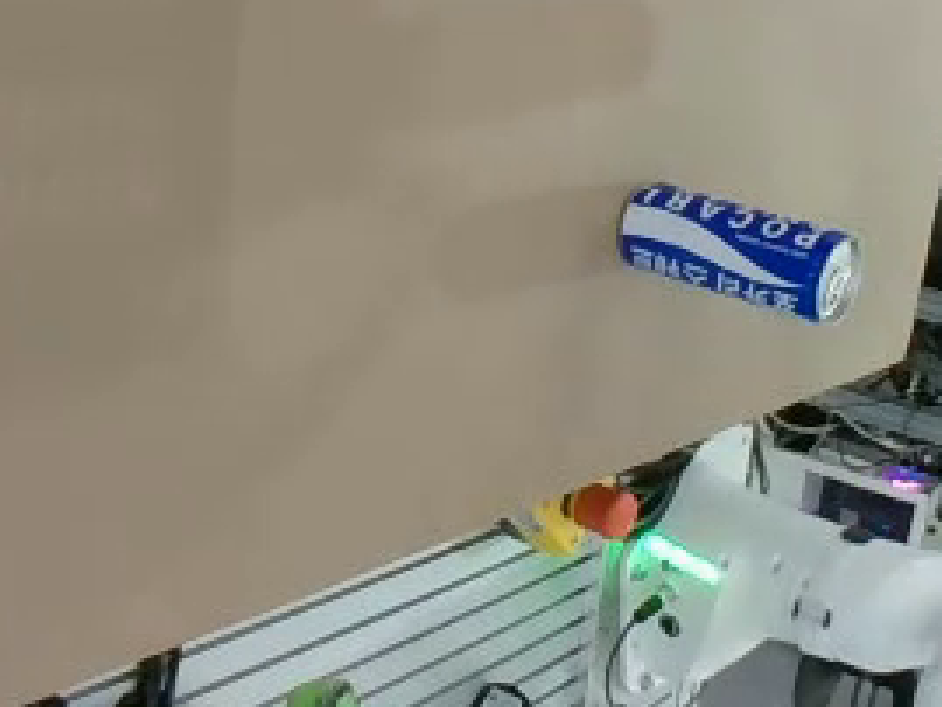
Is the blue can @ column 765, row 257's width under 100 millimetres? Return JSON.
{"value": true}
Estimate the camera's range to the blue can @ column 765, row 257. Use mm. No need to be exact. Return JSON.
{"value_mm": 676}
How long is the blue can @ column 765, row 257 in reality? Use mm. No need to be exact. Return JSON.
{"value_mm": 141}
